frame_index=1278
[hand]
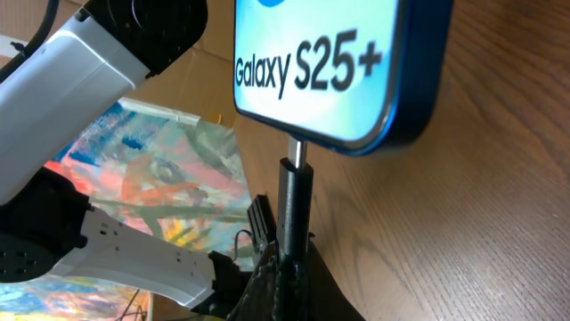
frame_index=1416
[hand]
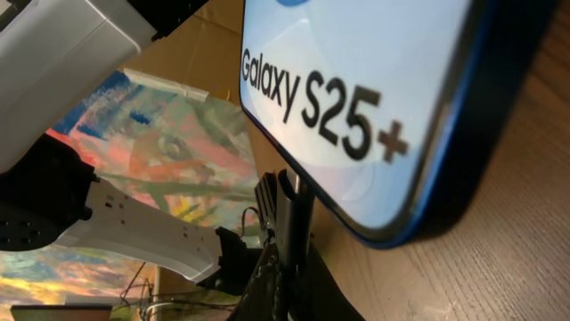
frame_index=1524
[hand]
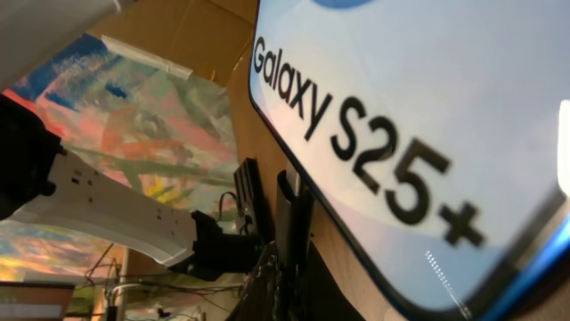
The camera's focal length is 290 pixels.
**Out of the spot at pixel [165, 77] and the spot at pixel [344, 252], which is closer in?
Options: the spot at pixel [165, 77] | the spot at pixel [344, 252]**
the spot at pixel [344, 252]

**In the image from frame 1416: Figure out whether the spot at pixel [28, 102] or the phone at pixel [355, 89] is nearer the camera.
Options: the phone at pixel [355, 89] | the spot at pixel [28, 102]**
the phone at pixel [355, 89]

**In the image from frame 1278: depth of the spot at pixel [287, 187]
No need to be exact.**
3 in

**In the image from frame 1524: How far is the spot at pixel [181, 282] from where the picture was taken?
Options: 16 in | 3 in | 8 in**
16 in

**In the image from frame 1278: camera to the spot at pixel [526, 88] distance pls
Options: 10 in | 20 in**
10 in

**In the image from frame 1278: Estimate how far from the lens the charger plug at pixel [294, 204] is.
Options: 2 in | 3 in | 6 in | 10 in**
3 in

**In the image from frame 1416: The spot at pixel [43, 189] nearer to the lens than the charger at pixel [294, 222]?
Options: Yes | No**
No

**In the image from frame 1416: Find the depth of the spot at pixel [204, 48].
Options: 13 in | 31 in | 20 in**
31 in

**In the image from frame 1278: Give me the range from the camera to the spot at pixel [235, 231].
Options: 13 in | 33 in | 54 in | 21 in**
54 in

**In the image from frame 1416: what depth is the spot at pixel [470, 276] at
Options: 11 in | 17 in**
11 in

